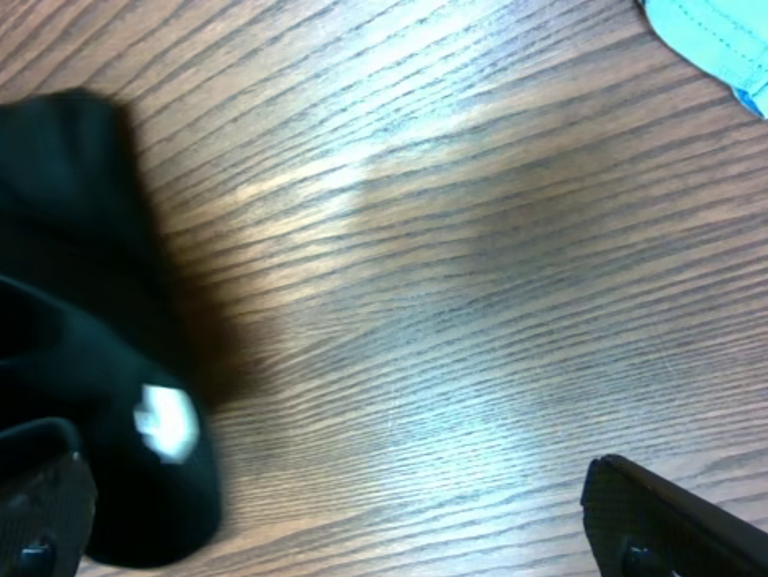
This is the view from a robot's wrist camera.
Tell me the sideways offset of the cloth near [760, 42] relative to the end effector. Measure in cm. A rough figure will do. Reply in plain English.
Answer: Something like 13cm to the right.
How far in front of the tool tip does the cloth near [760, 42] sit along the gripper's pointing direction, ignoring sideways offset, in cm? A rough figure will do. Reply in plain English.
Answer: 10cm along the approach axis.
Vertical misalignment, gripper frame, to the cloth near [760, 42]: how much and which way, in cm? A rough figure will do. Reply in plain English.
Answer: Around 7cm up, I think.
